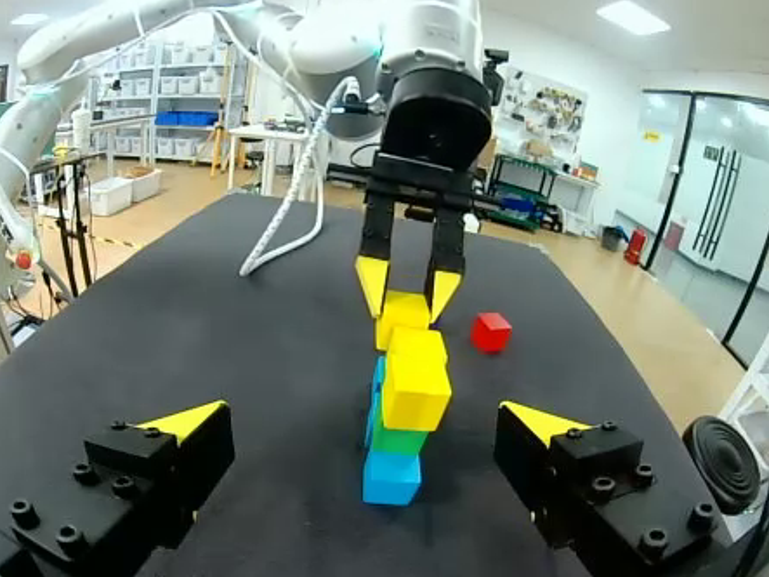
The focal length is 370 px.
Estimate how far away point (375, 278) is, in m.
0.26
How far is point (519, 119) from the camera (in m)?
3.98
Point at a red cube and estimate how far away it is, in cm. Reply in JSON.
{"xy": [492, 331], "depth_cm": 36.3}
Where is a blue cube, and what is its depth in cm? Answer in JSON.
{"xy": [391, 475], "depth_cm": 19.3}
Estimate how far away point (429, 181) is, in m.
0.26
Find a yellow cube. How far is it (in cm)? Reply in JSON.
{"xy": [407, 308], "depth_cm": 24.8}
